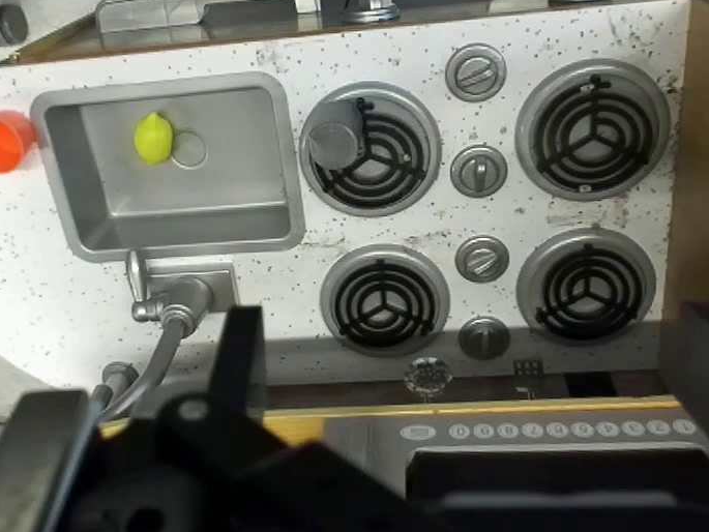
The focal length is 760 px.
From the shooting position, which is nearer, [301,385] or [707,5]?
[707,5]

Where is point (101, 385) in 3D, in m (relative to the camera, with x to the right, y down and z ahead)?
(-0.273, 0.129, 0.823)

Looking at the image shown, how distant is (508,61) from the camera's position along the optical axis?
2.163 feet

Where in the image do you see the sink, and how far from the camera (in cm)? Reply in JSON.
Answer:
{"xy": [231, 173], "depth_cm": 79.7}

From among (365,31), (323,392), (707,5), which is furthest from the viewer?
(323,392)

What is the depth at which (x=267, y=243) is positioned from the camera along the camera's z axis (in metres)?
0.762

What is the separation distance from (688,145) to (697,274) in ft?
0.368

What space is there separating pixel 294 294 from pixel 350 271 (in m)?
0.066

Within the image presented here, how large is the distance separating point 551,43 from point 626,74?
0.233ft

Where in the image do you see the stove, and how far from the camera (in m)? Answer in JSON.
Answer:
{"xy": [423, 232], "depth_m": 0.744}

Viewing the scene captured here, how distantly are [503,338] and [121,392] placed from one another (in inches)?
16.14

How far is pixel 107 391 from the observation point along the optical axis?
0.813 meters

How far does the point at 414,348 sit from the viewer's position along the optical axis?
0.799 m

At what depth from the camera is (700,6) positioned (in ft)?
2.002

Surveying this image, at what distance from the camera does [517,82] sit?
0.667m

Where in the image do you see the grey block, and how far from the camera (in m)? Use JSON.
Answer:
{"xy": [333, 139], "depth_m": 0.624}

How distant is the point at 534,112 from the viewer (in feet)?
2.222

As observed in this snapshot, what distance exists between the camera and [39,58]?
2.313 ft

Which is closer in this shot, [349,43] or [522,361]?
[349,43]

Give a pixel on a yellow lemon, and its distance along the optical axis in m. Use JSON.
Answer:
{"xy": [152, 139], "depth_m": 0.759}

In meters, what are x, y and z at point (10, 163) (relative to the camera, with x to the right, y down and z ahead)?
(-0.321, -0.097, 0.704)

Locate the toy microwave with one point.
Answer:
[585, 466]
